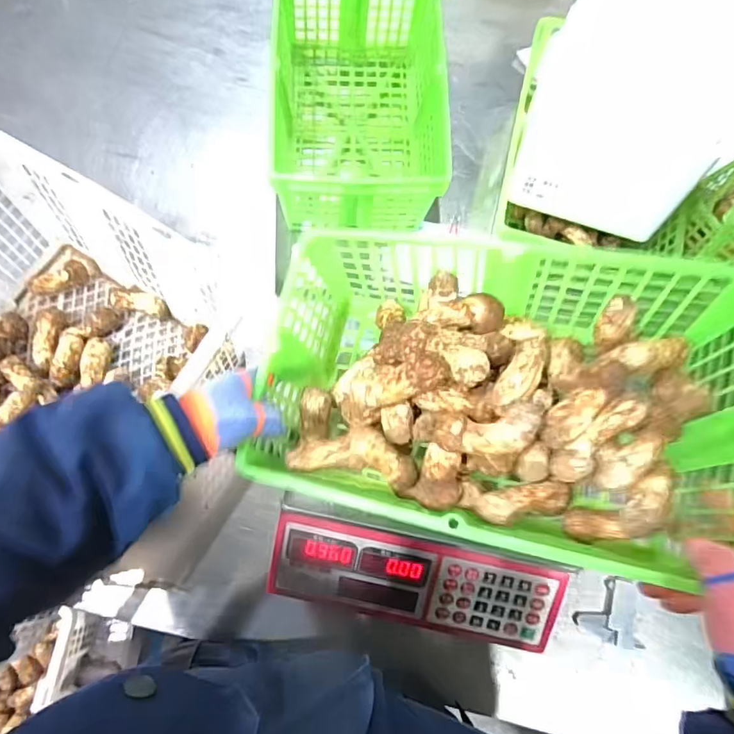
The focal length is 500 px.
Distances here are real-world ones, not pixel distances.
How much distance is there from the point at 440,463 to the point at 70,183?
471mm

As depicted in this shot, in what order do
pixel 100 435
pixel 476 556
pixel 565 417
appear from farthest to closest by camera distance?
pixel 476 556 → pixel 565 417 → pixel 100 435

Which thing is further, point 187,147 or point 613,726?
point 187,147

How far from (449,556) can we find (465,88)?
2.265 feet

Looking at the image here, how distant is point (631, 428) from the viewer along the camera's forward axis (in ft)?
1.27

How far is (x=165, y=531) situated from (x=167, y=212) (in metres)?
0.44

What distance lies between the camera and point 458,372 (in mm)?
377

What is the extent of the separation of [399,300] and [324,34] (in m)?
0.52

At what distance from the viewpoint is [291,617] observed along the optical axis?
52.5 cm

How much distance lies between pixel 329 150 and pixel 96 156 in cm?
32.6

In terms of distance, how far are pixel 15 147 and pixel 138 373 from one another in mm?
266

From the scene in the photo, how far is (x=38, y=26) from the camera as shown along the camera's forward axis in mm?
776

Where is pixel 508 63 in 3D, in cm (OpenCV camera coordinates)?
(21.0, -45.2, 83.5)

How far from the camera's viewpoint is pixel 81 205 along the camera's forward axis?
21.15 inches

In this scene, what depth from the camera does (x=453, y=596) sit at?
0.50 meters

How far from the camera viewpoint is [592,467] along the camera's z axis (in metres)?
0.39

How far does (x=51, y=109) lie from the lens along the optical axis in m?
0.73

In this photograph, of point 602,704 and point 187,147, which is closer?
point 602,704

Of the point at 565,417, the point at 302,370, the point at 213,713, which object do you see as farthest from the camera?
the point at 302,370

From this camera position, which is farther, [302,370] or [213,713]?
[302,370]

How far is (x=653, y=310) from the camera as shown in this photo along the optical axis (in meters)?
0.42

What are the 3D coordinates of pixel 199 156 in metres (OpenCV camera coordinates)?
(-0.246, -0.299, 0.743)

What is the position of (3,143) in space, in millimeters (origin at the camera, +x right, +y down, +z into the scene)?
(-385, -232, 527)
